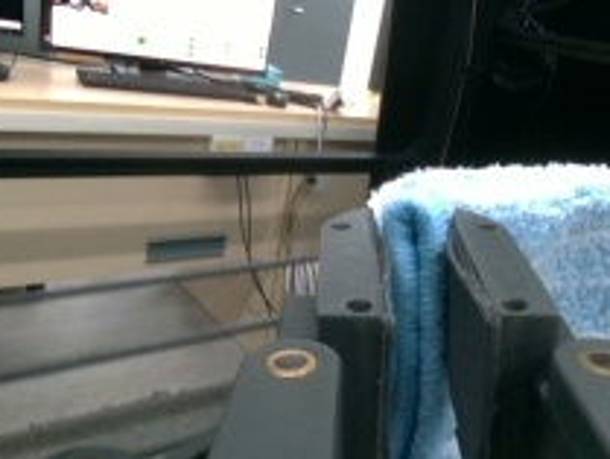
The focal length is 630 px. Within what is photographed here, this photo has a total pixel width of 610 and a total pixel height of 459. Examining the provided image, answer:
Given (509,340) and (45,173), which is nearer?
(509,340)

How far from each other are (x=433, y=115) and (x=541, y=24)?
0.990 ft

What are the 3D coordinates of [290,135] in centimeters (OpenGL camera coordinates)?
(-3.4, 23.4, -158.7)

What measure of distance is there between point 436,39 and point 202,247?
29.51 inches

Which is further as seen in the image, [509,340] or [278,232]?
[278,232]

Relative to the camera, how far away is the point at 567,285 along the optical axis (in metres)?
0.142

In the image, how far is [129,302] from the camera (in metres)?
2.041

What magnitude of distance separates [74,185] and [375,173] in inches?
25.68

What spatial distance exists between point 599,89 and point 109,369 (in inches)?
53.46

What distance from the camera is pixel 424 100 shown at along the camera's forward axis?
143.9 centimetres

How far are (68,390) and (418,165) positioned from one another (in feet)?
3.308

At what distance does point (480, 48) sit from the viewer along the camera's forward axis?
1.381 meters

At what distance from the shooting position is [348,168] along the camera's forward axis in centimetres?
136.2

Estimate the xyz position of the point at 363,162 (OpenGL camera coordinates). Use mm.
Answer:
(129, 147, -1377)

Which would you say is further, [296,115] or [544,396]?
[296,115]

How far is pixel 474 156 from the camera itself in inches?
58.74

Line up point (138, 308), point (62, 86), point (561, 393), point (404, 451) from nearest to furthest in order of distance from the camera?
1. point (561, 393)
2. point (404, 451)
3. point (62, 86)
4. point (138, 308)

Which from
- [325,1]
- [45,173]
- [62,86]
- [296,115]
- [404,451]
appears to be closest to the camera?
[404,451]

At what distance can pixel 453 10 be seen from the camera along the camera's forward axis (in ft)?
4.449

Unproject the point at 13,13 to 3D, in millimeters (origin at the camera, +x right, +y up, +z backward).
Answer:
(-686, 510, -1520)

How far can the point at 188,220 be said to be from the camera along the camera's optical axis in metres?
1.558

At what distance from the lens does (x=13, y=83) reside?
4.420ft

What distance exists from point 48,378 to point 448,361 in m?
1.684
